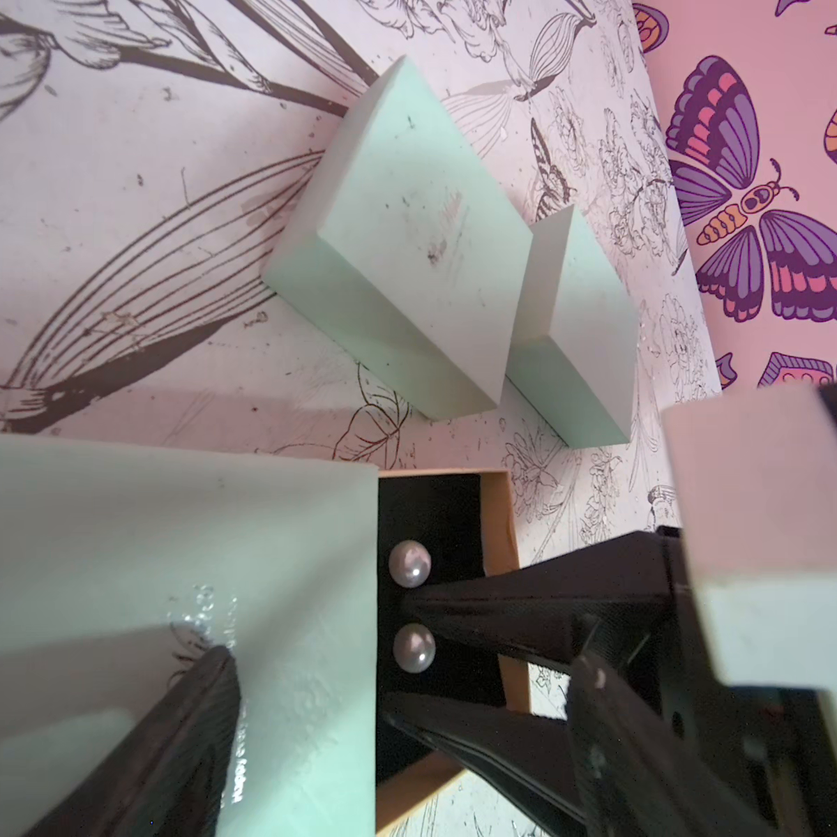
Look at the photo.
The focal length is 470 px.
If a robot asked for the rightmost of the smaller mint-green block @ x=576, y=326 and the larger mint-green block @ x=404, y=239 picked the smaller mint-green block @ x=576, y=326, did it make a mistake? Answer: no
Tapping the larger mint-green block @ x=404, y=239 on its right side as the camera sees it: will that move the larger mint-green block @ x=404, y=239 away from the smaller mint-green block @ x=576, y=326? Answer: yes
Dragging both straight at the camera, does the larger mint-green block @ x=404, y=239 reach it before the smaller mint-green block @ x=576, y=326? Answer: yes
